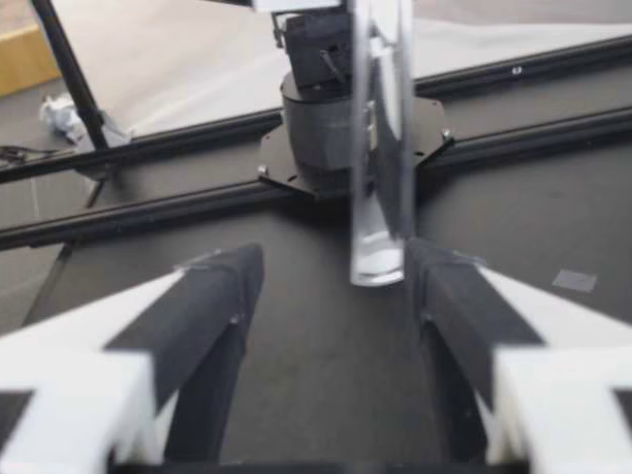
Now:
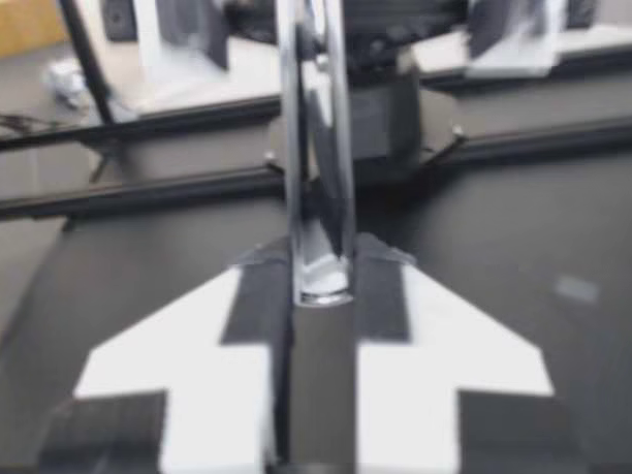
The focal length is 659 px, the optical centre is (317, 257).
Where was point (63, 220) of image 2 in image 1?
[60, 246]
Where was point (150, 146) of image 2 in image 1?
[145, 168]
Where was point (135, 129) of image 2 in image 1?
[129, 152]
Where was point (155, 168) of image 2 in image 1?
[150, 189]
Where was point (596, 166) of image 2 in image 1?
[587, 159]
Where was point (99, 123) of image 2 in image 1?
[92, 149]
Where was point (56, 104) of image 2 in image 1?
[55, 140]
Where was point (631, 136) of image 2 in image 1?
[621, 128]
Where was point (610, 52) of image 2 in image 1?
[595, 48]
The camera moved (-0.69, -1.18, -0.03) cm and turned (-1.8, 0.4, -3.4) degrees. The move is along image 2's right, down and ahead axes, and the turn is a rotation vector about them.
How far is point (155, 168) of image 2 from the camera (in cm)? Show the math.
Match in image 1: (150, 189)
Lens distortion: small
Without the rotation = (150, 189) rotated by (1.8, -0.4, 3.4) degrees = (149, 158)
Parallax in y = 158 − 168 = -10 px
Pixels from centre = 158 − 257 = -99 px
Depth = (focal length × move down − pixels from centre × move ahead) ÷ parallax = (659 × (-1.18) − (-99) × (-0.03)) ÷ (-10) = (-777.62 − 2.97) ÷ (-10) = -780.59 ÷ (-10) = 78.1 cm
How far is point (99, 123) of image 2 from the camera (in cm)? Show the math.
Match in image 1: (92, 149)
Lens distortion: small
Without the rotation = (92, 149) rotated by (1.8, -0.4, 3.4) degrees = (93, 114)
Parallax in y = 114 − 123 = -9 px, too small to triangulate
Depth ≈ 85.1 cm
